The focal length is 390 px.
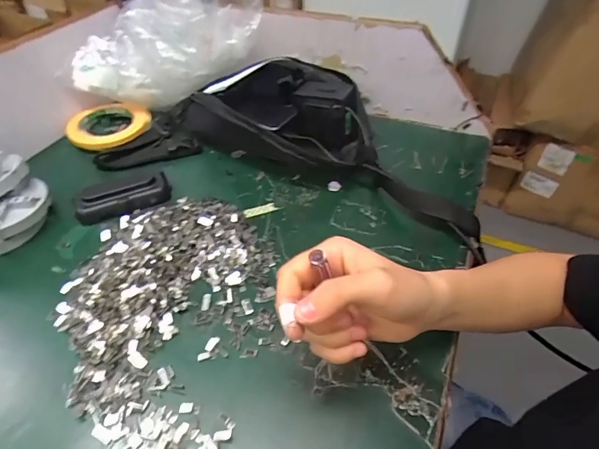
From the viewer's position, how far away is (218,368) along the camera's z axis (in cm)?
32.9

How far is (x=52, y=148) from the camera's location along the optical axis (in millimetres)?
537

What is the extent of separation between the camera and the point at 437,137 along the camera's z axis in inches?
22.41

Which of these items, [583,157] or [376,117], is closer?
[376,117]

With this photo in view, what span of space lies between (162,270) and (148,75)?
0.301m

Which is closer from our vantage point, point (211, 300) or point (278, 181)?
point (211, 300)

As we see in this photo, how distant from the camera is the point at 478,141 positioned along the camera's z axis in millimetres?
572

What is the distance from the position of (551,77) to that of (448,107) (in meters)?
0.859

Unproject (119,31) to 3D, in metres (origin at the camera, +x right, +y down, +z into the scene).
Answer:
(-0.243, -0.260, 0.532)

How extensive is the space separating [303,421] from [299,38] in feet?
1.770

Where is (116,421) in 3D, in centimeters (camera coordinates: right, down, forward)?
(-13.8, 14.9, 29.9)

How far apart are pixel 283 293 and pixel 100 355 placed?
0.659 feet

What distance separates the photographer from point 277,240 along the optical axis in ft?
1.395

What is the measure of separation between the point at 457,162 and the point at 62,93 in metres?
0.554

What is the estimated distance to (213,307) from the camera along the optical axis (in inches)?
14.54

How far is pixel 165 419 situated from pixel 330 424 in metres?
0.125

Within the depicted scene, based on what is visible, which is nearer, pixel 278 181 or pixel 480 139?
pixel 278 181

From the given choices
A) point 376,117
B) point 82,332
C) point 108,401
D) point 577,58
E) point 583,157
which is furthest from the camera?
point 583,157

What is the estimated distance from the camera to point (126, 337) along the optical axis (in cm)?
34.4

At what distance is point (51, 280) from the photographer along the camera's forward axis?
398mm

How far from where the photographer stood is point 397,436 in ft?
0.954

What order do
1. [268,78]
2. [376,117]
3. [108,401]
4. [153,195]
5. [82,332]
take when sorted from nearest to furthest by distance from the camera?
1. [108,401]
2. [82,332]
3. [153,195]
4. [268,78]
5. [376,117]

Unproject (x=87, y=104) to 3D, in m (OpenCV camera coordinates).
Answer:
(-0.316, -0.178, 0.588)
